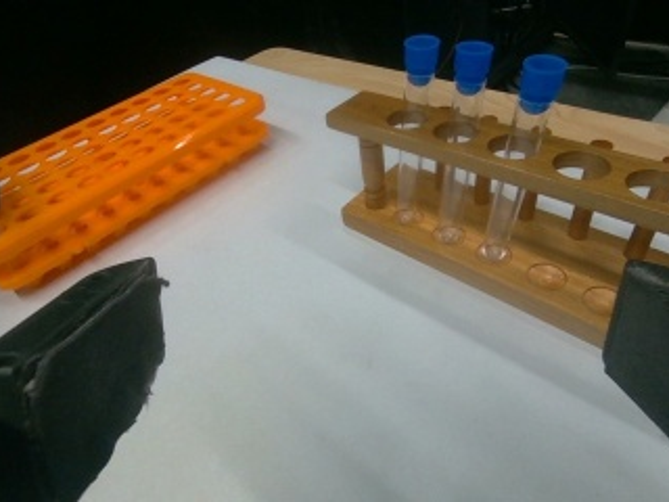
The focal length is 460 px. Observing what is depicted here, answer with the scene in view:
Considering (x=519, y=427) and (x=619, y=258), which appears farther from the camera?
(x=619, y=258)

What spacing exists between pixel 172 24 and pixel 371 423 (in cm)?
126.8

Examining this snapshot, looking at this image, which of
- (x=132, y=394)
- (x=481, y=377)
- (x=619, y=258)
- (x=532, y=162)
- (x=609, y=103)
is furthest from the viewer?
(x=609, y=103)

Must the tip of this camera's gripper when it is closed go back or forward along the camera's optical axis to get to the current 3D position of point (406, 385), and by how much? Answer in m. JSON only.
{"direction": "forward", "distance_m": 0.111}

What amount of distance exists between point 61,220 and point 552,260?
1.012 feet

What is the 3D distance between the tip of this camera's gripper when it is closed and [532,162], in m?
0.125

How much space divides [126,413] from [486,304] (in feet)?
0.701

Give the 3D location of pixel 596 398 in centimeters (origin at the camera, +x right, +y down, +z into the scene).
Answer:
(11.9, 6.7, 20.4)

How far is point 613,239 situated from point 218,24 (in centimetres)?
133.7

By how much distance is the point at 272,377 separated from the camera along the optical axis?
9.38 inches

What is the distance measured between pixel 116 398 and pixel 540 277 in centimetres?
22.4

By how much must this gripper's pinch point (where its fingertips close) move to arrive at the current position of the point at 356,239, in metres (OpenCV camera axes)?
(0.006, -0.014, 0.195)

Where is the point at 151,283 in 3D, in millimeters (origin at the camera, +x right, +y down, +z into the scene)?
(-32, 6, 79)

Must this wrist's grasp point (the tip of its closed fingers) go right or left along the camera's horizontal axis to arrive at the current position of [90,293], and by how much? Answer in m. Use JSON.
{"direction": "left", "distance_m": 0.047}

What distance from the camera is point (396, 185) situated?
31.9cm

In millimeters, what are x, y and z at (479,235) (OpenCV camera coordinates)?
(87, -9, 272)

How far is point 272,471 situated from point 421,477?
0.215ft

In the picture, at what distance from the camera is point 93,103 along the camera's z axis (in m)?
1.064

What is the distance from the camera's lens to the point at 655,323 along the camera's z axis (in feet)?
0.240

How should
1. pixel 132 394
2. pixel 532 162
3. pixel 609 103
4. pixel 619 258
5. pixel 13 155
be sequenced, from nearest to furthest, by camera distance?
pixel 132 394 < pixel 532 162 < pixel 619 258 < pixel 13 155 < pixel 609 103

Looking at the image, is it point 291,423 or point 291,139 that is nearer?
point 291,423

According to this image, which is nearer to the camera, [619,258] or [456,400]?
[456,400]

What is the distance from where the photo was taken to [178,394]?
0.240 m

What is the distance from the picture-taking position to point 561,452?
0.190 m

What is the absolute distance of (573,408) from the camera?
0.203 meters

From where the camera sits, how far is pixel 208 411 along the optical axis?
0.755ft

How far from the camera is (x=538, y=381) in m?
0.214
